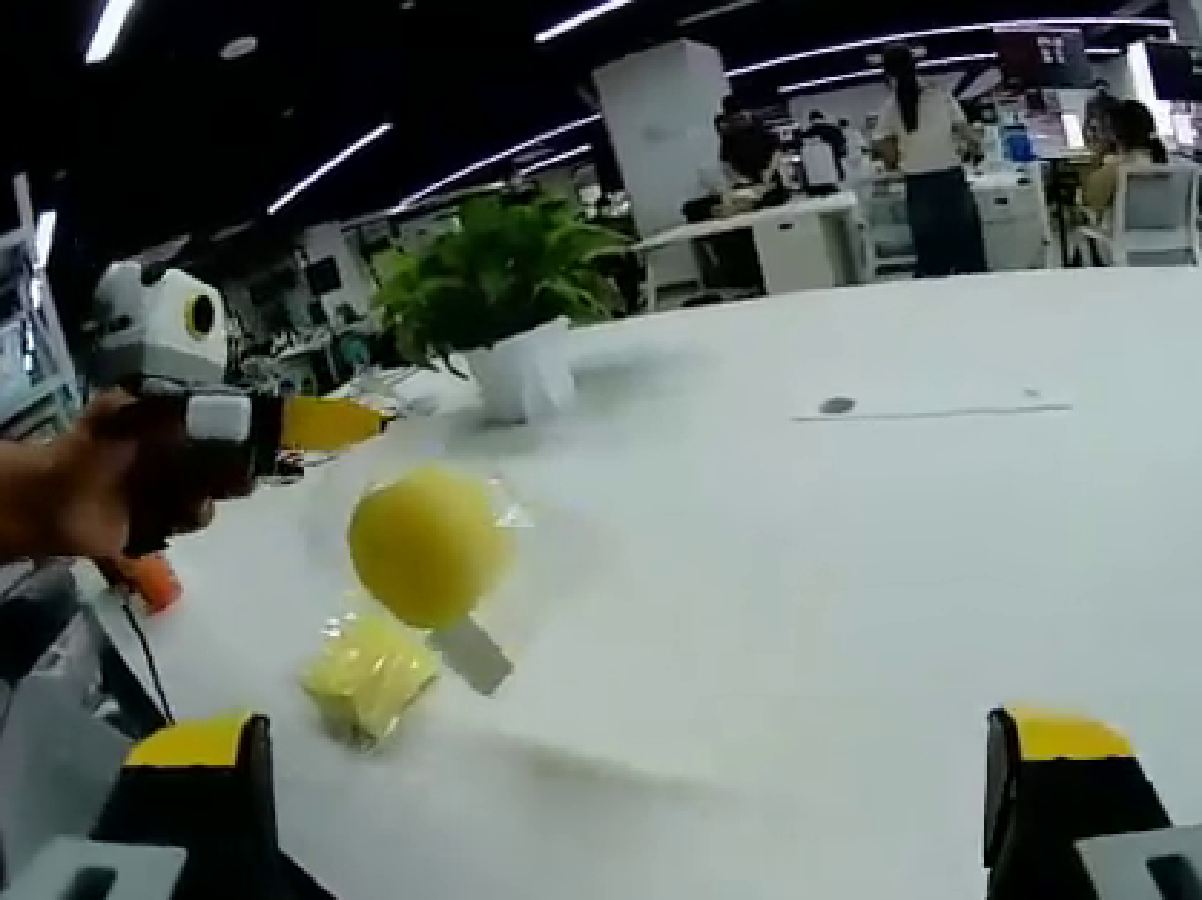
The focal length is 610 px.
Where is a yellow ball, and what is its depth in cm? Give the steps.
Location: (431, 551)
Edges: (399, 481), (464, 619)
Span in pixels = √((464 - 399)² + (619 - 481)²) = 153 px
Actual span ≈ 6.8 cm
Depth = focal length × actual span / span in pixels = 610 × 6.8 / 153 = 27.1 cm
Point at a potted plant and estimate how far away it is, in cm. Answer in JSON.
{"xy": [494, 293], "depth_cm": 69.6}
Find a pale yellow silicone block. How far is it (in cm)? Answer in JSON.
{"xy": [374, 666], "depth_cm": 36.4}
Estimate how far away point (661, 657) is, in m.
0.358
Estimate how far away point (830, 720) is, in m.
0.275
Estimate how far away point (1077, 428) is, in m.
0.426
